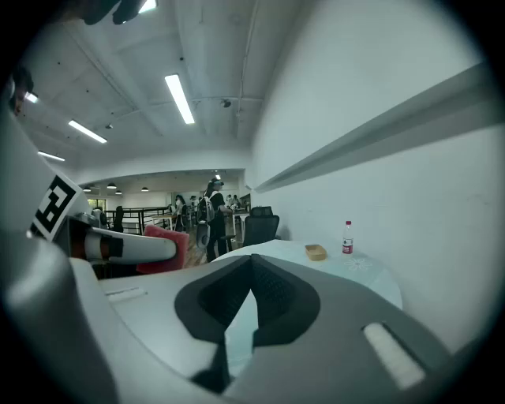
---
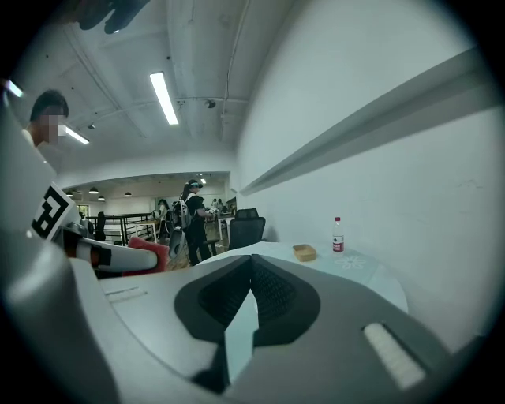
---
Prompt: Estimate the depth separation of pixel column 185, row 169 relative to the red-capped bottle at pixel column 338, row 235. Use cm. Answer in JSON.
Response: {"estimate_cm": 235}

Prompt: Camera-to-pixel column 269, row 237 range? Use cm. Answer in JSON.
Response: {"estimate_cm": 181}

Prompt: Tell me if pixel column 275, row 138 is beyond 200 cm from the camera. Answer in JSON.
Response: {"estimate": false}

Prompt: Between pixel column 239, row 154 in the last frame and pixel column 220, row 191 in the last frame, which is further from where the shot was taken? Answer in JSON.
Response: {"estimate": "pixel column 220, row 191 in the last frame"}

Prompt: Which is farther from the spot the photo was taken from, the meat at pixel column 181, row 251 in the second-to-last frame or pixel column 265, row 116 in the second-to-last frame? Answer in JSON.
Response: {"estimate": "pixel column 265, row 116 in the second-to-last frame"}

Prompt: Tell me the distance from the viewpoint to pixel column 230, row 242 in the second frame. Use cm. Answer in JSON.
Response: {"estimate_cm": 155}

